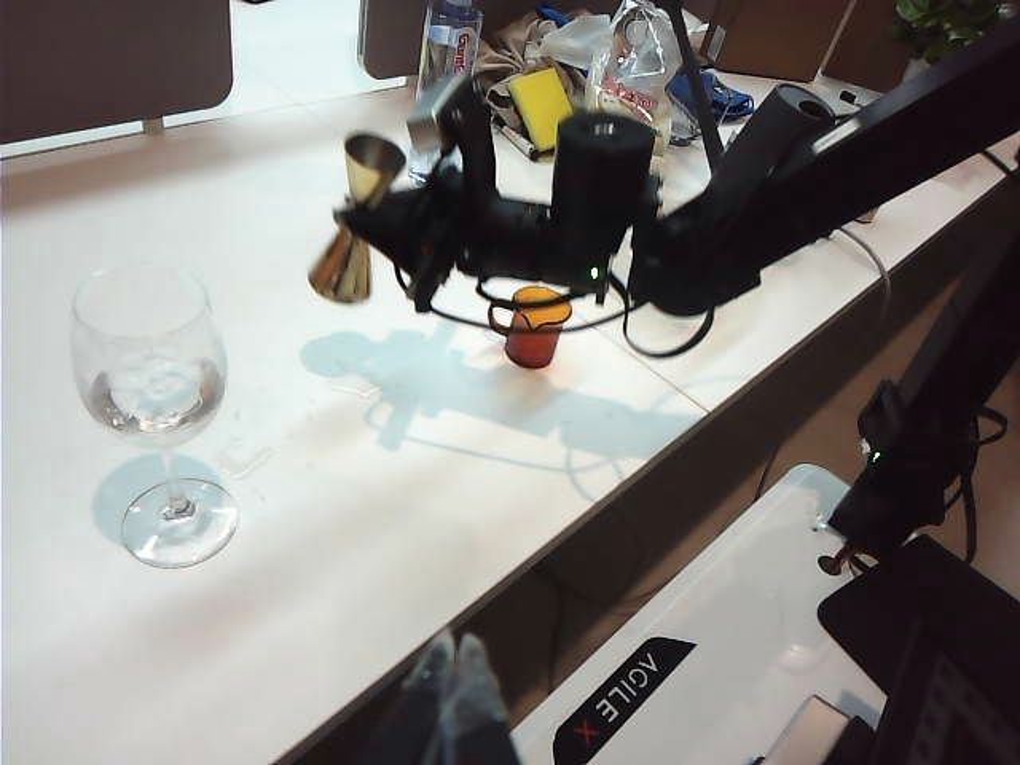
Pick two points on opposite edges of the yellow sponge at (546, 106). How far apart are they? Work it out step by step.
Real span ≈ 7.2 cm
Edge pixels: (521, 118), (566, 98)
Span in pixels = √((566 − 521)² + (118 − 98)²) = 49 px
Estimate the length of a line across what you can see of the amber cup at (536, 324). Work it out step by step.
Real span ≈ 7.0 cm
Edge pixels: (506, 341), (569, 308)
Span in pixels = √((569 − 506)² + (341 − 308)²) = 71 px
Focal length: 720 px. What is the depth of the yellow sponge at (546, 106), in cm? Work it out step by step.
Distance = focal length × real span / span in pixels = 720 × 7.2 / 49 = 105.8 cm
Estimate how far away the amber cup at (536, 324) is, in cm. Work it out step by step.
Distance = focal length × real span / span in pixels = 720 × 7.0 / 71 = 71.0 cm
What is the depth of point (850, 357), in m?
2.122
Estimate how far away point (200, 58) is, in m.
0.834
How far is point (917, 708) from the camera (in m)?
0.412
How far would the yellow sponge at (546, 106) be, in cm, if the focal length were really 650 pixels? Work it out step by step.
Distance = focal length × real span / span in pixels = 650 × 7.2 / 49 = 95.5 cm
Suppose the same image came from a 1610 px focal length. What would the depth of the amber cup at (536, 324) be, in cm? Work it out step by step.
Distance = focal length × real span / span in pixels = 1610 × 7.0 / 71 = 158.7 cm
